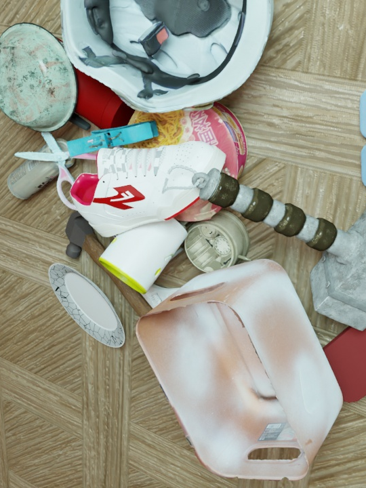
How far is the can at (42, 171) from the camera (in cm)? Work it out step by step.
Edge pixels: (9, 191), (67, 147)
Actual size ≈ 12.3 cm
Size in the image = √((67 − 9)² + (191 − 147)²) = 73 px
Focal length ≈ 620 px
Distance = focal length × actual size ÷ size in the image = 620 × 12.3 ÷ 73 = 104.5 cm
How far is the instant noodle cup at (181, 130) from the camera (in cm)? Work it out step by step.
Edge pixels: (126, 145), (247, 145)
Actual size ≈ 16.7 cm
Size in the image = 247 − 126 = 121 px
Distance = focal length × actual size ÷ size in the image = 620 × 16.7 ÷ 121 = 85.6 cm
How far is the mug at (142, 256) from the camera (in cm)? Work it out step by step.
Edge pixels: (173, 219), (124, 283)
Actual size ≈ 11.4 cm
Size in the image = √((173 − 124)² + (283 − 219)²) = 81 px
Distance = focal length × actual size ÷ size in the image = 620 × 11.4 ÷ 81 = 87.3 cm
